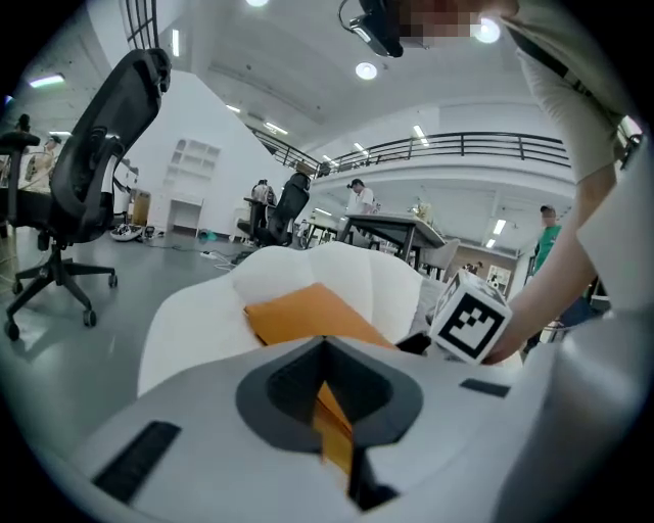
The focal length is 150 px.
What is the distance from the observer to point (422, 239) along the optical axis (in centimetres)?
103.4

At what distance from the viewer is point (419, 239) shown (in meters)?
1.041

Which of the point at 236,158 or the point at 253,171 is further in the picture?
the point at 253,171

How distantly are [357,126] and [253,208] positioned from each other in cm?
533.3

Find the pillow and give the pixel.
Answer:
(307, 313)

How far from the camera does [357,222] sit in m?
1.133

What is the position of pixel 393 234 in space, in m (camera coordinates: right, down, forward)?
(0.621, -0.242, 1.336)

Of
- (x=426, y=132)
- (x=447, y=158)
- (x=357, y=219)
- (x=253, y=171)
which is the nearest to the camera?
(x=357, y=219)

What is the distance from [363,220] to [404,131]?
6.326 metres

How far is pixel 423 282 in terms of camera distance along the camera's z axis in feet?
1.774

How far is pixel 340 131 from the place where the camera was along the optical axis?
486.0 cm

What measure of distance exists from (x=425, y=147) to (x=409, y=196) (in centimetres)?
147.3

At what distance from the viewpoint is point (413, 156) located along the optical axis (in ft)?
10.130

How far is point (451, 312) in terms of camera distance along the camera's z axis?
0.136 meters

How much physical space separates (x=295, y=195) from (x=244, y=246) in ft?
5.918

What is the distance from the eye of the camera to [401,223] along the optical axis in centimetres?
85.4

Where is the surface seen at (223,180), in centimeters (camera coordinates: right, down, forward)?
(-221.0, -173.6, 274.0)

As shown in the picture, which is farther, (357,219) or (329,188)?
(329,188)
